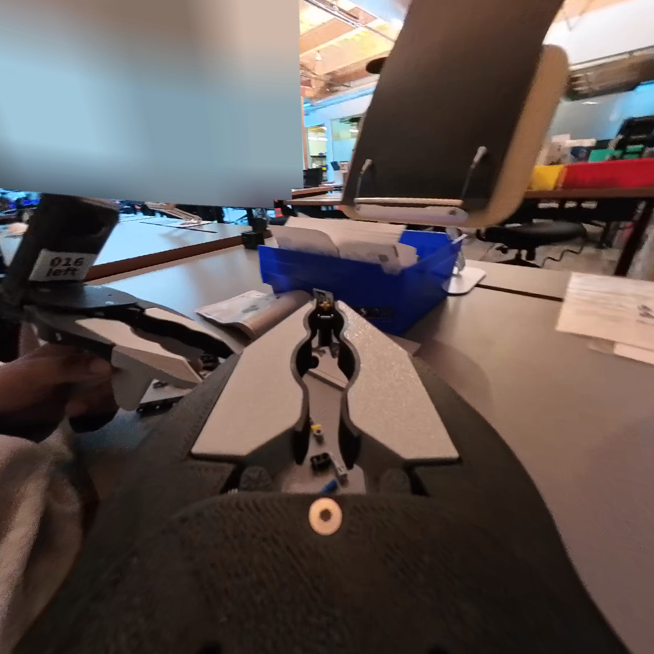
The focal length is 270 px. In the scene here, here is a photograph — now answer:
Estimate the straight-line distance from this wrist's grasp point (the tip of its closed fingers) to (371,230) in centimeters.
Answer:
21.4

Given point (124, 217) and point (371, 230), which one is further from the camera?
point (124, 217)

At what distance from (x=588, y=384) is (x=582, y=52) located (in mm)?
7229

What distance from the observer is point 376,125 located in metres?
0.531

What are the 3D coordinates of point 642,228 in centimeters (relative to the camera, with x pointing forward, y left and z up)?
(135.4, -155.6, 48.5)

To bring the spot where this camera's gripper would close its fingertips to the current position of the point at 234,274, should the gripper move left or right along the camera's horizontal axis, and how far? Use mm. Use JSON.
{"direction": "left", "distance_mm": 231}

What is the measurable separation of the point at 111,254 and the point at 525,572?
42.17 inches

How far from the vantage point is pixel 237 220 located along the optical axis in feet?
15.807

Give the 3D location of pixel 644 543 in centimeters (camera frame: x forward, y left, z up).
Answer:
(16.1, -18.7, -12.7)

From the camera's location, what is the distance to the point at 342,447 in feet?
0.263

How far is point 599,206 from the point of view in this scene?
1.303 metres

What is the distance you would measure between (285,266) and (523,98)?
405mm

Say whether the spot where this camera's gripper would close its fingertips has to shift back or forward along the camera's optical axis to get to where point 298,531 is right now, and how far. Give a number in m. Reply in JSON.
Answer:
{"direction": "back", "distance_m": 0.105}

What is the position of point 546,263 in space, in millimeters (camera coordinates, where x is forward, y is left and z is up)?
(2628, -2103, 612)

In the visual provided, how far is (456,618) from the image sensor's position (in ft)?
0.129

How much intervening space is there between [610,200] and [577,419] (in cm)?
162.7

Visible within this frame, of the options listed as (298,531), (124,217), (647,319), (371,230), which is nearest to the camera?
(298,531)

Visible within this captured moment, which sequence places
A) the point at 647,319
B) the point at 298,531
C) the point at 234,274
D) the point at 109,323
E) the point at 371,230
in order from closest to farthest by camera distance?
the point at 298,531 → the point at 109,323 → the point at 371,230 → the point at 647,319 → the point at 234,274

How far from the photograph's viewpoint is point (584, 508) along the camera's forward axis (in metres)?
0.179

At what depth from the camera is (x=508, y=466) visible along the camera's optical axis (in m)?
0.062

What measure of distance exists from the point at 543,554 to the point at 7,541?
0.239m

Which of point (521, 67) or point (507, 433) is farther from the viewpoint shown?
point (521, 67)

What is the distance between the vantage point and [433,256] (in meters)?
0.368

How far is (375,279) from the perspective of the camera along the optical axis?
35.0 centimetres

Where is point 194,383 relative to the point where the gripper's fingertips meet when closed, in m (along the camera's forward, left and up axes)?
(0.040, 0.093, -0.054)

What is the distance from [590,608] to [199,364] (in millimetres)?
270
